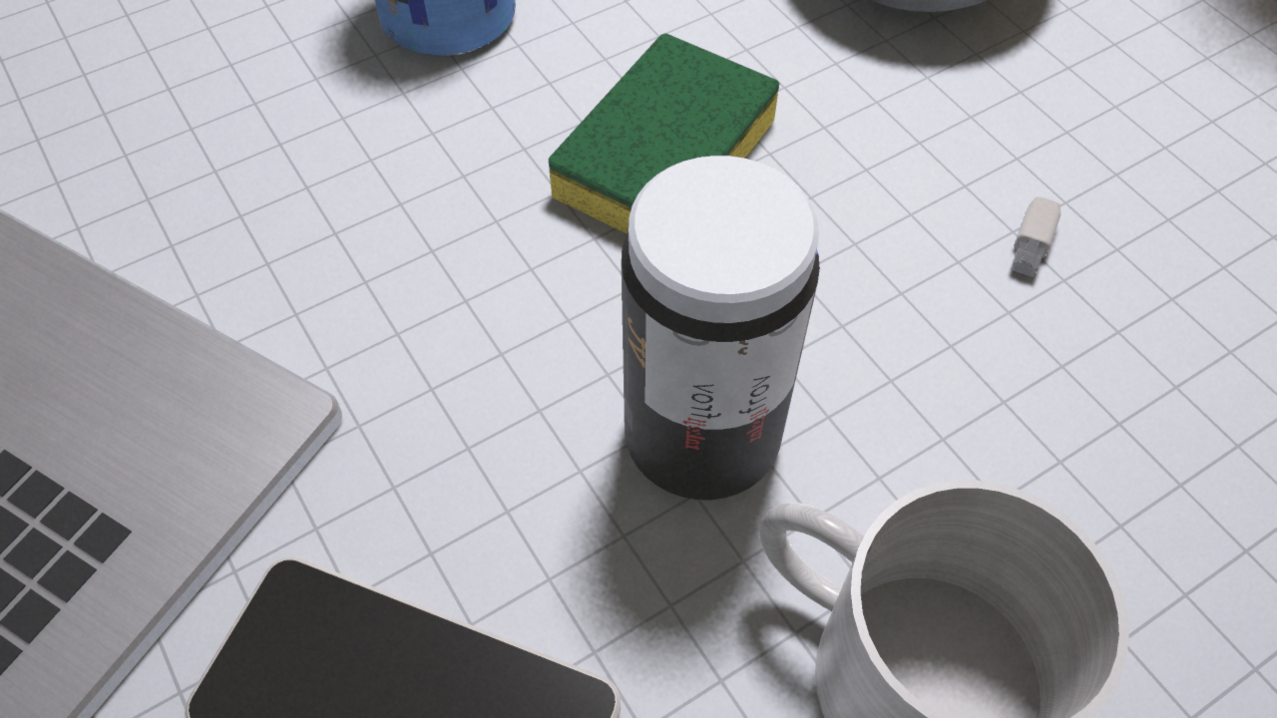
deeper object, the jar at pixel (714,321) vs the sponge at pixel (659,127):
the sponge
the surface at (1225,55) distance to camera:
61 centimetres
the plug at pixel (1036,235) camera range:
53 centimetres
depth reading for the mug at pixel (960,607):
44 centimetres
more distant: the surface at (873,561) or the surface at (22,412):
the surface at (22,412)
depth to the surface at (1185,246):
54 centimetres
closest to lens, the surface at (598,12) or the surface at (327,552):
the surface at (327,552)
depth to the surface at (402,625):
43 centimetres
